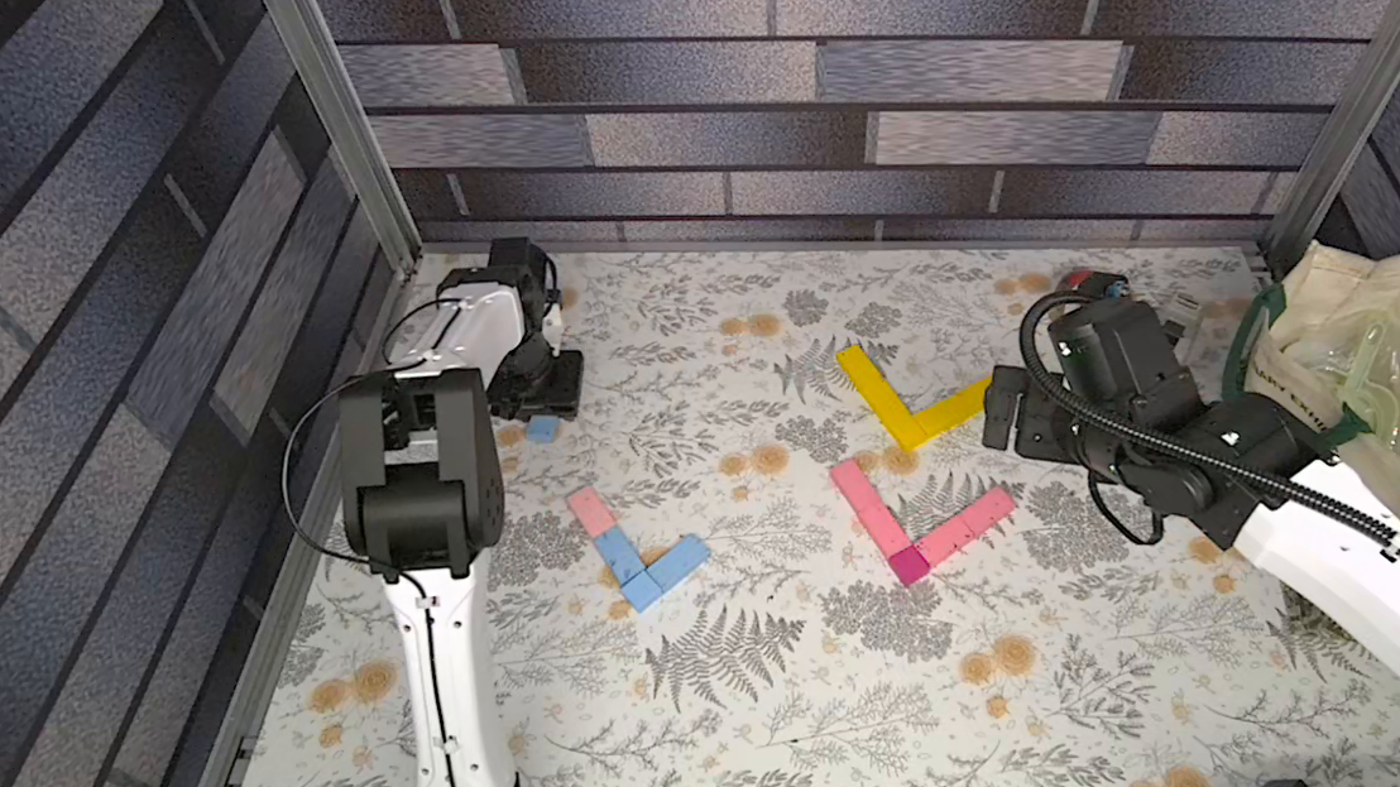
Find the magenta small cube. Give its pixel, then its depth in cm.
(910, 564), 94.3 cm
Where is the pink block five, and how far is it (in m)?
(858, 490), 1.002 m
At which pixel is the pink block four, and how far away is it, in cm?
(589, 507), 98.6 cm
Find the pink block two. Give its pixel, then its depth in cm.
(947, 540), 95.8 cm
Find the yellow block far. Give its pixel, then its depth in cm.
(864, 374), 110.2 cm
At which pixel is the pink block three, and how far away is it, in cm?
(882, 522), 97.2 cm
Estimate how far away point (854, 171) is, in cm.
118.5
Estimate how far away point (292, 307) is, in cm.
101.2
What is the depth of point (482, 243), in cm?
127.5
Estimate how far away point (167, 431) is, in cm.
80.4
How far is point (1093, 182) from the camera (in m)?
1.207
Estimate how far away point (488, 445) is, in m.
0.647
